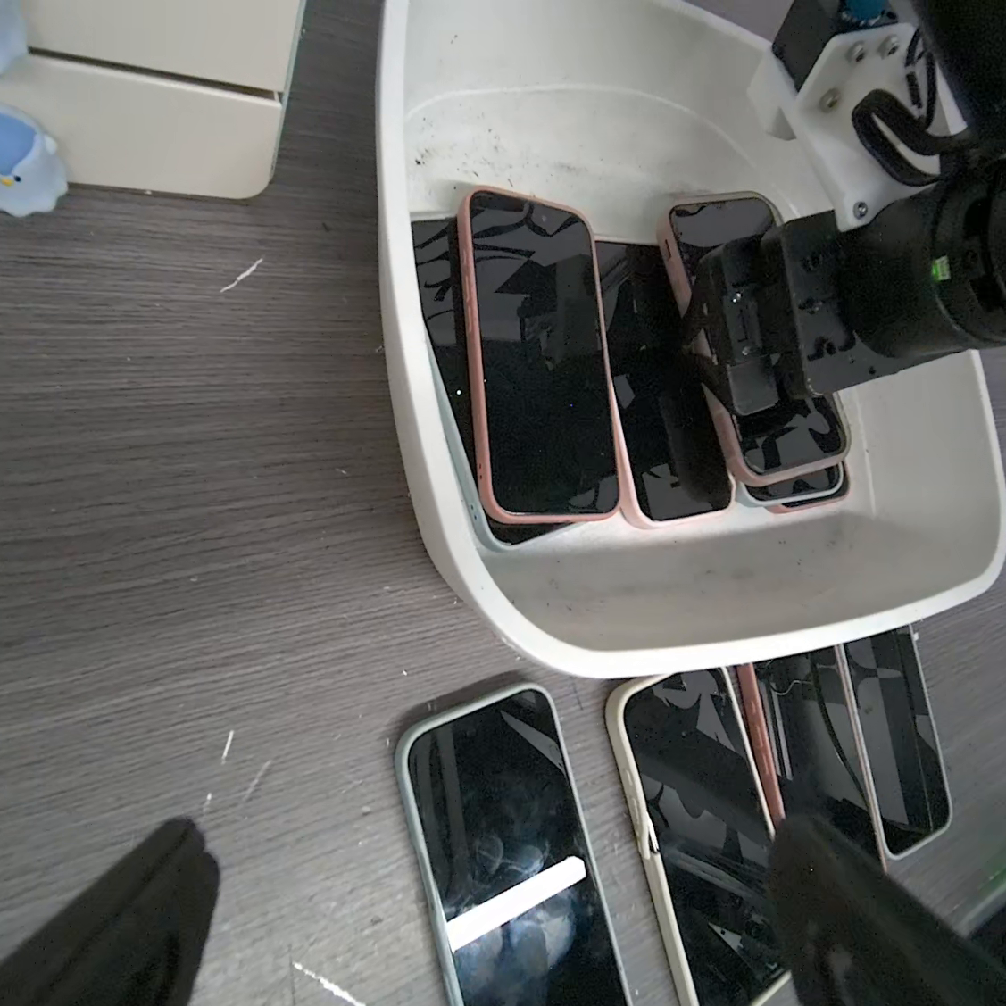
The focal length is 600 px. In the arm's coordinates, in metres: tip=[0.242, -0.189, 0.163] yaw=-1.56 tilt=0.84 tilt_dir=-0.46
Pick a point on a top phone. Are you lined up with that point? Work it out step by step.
Top phone: pixel (720, 221)
Where the gripper would land, going straight down: (302, 759)
Error right in the picture ≈ 0.203 m
Error up in the picture ≈ 0.259 m
Picture right, in the arm's axes = (cos(yaw), sin(yaw)) = (cos(-1.56), sin(-1.56)) = (0.011, -1.000)
Picture up, in the arm's axes = (-sin(yaw), cos(yaw)) = (1.000, 0.011)
Move = error right * picture right + error up * picture up = 0.203 * (0.011, -1.000) + 0.259 * (1.000, 0.011) = (0.261, -0.200) m
Target = tip + move = (0.242, -0.189) + (0.261, -0.200) = (0.503, -0.389) m
Distance to move = sqrt(0.261^2 + (-0.200)^2) = 0.329 m
Lined up (within 0.02 m)? 0.329 >= 0.02, so no
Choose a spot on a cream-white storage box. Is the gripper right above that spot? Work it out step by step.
Cream-white storage box: pixel (720, 652)
Where the gripper would land, going straight down: (302, 759)
Error right in the picture ≈ 0.132 m
Error up in the picture ≈ 0.036 m
Picture right, in the arm's axes = (cos(yaw), sin(yaw)) = (cos(-1.56), sin(-1.56)) = (0.011, -1.000)
Picture up, in the arm's axes = (-sin(yaw), cos(yaw)) = (1.000, 0.011)
Move = error right * picture right + error up * picture up = 0.132 * (0.011, -1.000) + 0.036 * (1.000, 0.011) = (0.037, -0.132) m
Target = tip + move = (0.242, -0.189) + (0.037, -0.132) = (0.279, -0.321) m
Distance to move = sqrt(0.037^2 + (-0.132)^2) = 0.137 m
Lined up (within 0.02 m)? 0.137 >= 0.02, so no
